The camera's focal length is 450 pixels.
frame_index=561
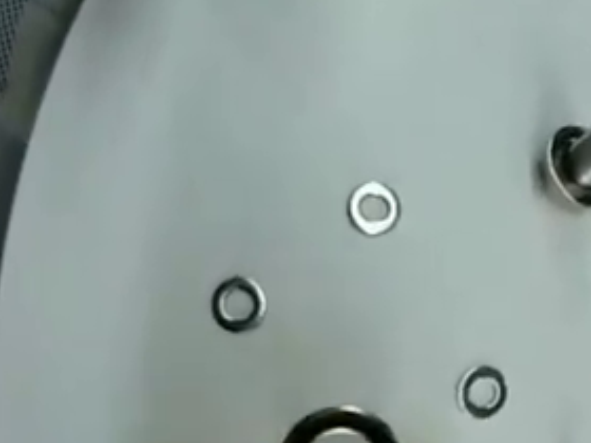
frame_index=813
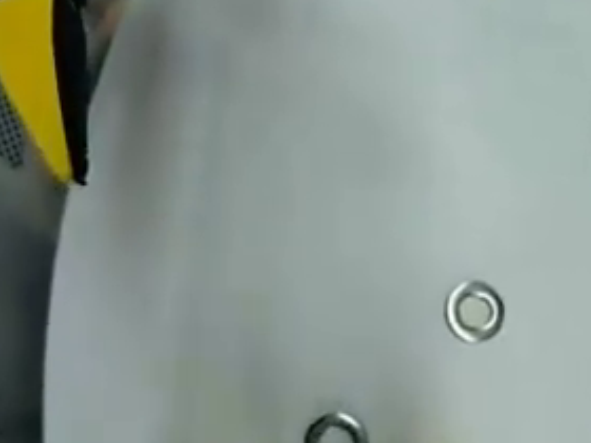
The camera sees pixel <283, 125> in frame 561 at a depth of 175 mm.
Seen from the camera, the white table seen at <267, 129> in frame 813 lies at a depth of 171 mm.
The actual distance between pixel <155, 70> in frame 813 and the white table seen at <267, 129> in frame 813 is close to 72 mm.
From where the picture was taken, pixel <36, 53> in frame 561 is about 205 mm away.
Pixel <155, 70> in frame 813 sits 198 mm from the camera.
